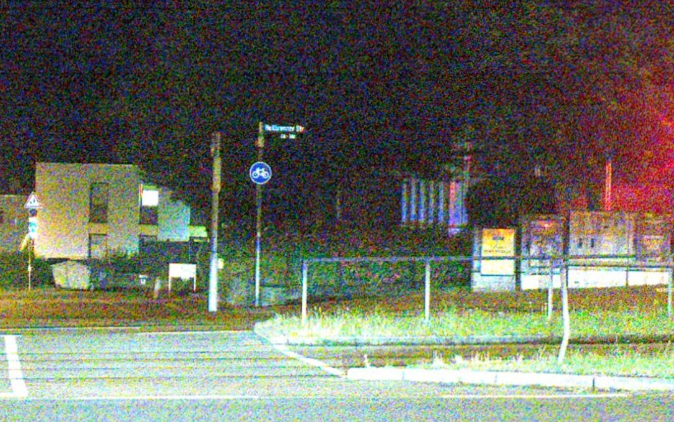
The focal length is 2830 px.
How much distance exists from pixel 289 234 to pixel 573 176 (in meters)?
7.46

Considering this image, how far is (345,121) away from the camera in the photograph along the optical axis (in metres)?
58.2

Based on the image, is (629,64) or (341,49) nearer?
(629,64)

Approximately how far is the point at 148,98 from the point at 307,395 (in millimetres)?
52418

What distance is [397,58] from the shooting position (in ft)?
191

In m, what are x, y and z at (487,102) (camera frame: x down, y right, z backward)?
(-2.05, 2.87, -54.36)

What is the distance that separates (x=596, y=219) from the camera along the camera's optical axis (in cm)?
5300

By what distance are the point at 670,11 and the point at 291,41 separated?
30.5 ft

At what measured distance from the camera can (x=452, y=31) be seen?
2341 inches

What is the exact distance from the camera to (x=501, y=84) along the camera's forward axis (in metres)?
54.3

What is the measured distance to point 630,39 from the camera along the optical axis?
51602 millimetres

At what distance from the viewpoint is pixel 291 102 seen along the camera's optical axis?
58825 millimetres

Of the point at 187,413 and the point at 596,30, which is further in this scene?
the point at 596,30

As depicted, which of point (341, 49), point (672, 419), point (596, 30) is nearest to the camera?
point (672, 419)

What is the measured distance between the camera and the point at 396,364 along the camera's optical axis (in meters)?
28.6

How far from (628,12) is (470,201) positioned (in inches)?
454

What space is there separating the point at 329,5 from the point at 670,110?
10.1 m

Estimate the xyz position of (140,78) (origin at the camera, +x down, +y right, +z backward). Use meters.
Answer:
(-3.73, -5.53, -79.59)

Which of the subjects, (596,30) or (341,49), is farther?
(341,49)

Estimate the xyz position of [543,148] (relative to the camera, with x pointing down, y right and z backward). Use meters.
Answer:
(-1.13, 3.76, -52.02)

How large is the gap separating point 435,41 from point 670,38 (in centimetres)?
889

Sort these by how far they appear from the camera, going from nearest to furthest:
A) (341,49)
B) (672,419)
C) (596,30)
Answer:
(672,419) → (596,30) → (341,49)

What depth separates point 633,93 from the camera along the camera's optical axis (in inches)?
2138
